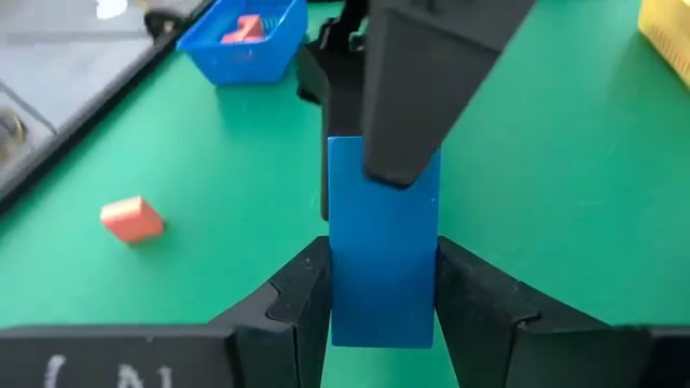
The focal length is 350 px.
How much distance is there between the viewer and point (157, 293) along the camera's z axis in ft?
0.813

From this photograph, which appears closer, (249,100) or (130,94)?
(249,100)

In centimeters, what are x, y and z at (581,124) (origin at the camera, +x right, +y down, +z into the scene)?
(18.9, -5.9, 28.0)

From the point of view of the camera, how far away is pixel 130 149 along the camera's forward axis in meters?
0.365

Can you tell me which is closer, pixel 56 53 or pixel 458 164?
pixel 458 164

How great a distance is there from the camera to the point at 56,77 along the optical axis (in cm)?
239.5

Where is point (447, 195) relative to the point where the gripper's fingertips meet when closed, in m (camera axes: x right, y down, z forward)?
(0.064, -0.020, 0.150)

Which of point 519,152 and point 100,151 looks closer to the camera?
point 519,152

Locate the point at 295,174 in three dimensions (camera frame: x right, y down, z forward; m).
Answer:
(-0.045, -0.020, 0.300)

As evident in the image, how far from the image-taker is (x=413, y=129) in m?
0.081

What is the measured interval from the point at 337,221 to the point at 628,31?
1.368 ft

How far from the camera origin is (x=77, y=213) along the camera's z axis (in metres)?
0.316

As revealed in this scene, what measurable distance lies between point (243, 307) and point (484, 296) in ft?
0.154

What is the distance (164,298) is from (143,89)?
31.4 cm

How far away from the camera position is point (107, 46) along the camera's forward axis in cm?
258.6

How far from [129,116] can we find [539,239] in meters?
0.437

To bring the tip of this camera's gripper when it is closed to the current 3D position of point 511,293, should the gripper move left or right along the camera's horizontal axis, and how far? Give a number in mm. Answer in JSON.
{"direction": "right", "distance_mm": 22}

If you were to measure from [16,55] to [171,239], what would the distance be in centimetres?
370.6

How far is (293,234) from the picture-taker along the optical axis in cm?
26.1

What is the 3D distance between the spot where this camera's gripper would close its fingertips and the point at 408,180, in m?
0.035

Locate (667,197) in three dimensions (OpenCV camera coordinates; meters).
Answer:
(0.211, 0.000, 0.228)

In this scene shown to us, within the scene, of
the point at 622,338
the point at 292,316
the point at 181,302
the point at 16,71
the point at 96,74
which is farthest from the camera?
the point at 16,71

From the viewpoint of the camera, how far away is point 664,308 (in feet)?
0.615

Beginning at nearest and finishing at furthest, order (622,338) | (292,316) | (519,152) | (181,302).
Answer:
(622,338)
(292,316)
(181,302)
(519,152)

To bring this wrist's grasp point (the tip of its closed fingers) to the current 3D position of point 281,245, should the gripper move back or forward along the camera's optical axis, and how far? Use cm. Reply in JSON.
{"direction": "forward", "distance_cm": 14.6}

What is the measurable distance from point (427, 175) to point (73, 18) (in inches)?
165.30

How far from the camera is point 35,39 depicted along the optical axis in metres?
2.937
